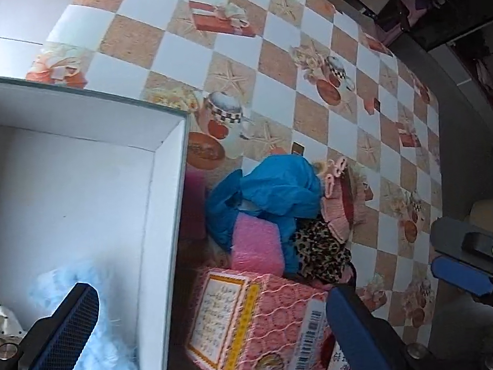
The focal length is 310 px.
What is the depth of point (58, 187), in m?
0.26
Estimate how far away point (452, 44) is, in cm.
155.1
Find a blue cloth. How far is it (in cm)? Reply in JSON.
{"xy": [282, 190], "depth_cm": 28.0}
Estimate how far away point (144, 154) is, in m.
0.30
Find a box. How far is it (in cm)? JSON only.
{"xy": [259, 333], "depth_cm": 16.6}
